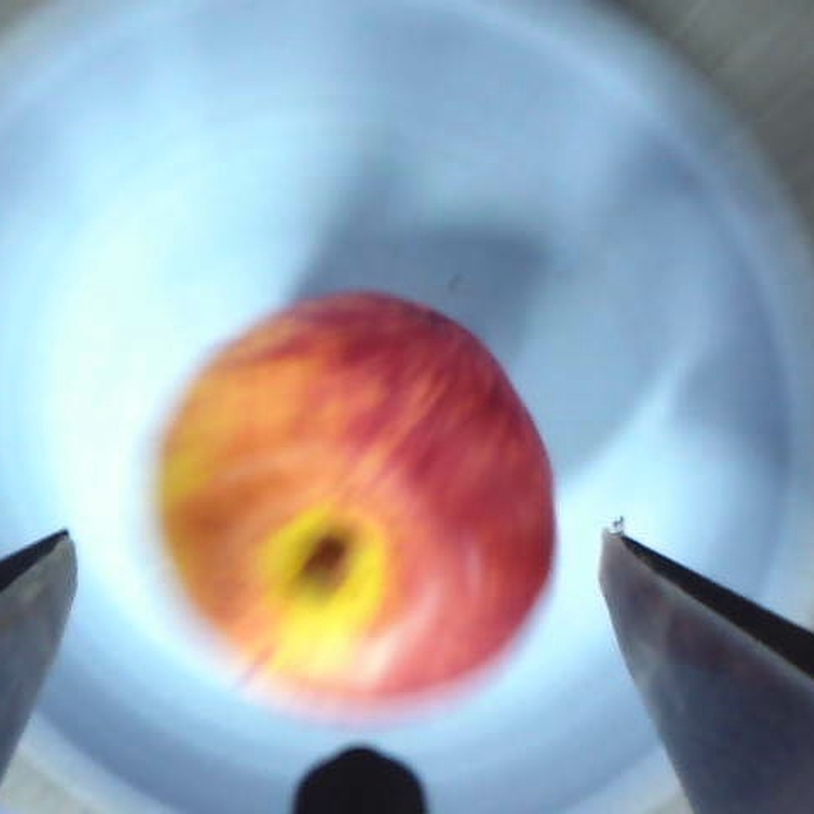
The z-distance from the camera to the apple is 116 millimetres.
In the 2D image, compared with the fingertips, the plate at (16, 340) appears higher.
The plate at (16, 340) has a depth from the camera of 188 millimetres.
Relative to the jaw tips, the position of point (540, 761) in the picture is lower.
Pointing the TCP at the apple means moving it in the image up.
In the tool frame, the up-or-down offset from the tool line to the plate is 19 millimetres up.
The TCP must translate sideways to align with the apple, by 2 millimetres right.
